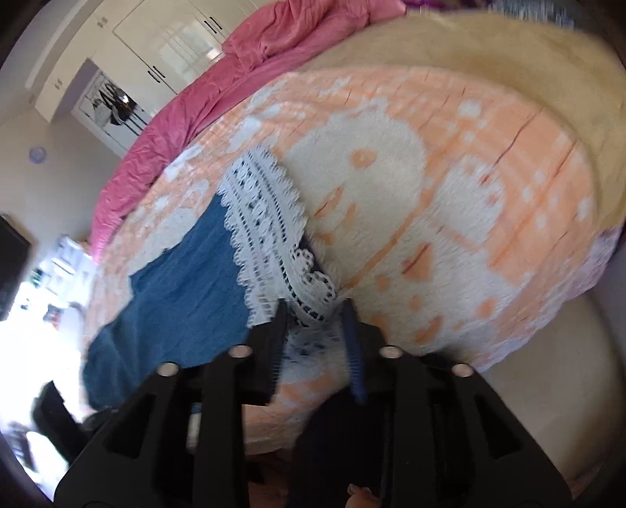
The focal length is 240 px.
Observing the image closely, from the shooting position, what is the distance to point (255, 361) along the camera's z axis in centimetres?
7.5

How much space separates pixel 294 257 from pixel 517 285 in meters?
0.137

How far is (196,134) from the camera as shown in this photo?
749 mm

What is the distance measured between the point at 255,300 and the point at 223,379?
9.7 cm

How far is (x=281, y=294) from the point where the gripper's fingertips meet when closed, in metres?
0.024

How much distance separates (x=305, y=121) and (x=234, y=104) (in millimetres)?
556

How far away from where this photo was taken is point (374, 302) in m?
0.134

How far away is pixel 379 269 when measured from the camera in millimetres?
139

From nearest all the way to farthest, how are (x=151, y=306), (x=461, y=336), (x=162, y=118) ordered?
(x=461, y=336), (x=151, y=306), (x=162, y=118)

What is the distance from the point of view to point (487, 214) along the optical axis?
11.6cm

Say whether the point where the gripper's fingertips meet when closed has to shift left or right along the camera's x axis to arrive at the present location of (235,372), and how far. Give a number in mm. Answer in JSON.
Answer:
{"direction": "left", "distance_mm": 25}

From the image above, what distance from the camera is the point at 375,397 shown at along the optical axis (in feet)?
0.207

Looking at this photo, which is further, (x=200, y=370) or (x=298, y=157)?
(x=298, y=157)

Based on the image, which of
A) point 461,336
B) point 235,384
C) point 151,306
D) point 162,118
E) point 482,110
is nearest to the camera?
point 235,384

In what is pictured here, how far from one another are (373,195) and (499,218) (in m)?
0.088

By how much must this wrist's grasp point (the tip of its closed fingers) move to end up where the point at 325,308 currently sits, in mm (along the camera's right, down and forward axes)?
(6, -3, 1)

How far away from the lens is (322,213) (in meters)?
0.178

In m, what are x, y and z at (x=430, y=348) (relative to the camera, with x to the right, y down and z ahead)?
(0.065, 0.055, 0.114)

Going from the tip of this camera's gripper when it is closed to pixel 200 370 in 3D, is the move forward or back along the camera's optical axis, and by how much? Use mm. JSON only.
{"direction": "back", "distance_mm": 59}

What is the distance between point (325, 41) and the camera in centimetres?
57.3

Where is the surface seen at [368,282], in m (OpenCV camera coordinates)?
(0.033, 0.020, 0.139)

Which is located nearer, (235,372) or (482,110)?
(235,372)

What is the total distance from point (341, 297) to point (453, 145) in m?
0.138

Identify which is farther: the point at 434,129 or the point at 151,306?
the point at 151,306

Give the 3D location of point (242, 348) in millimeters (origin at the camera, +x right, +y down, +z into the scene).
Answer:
(-25, 35, 77)

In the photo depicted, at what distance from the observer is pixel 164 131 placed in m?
0.723

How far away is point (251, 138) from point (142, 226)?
0.403 meters
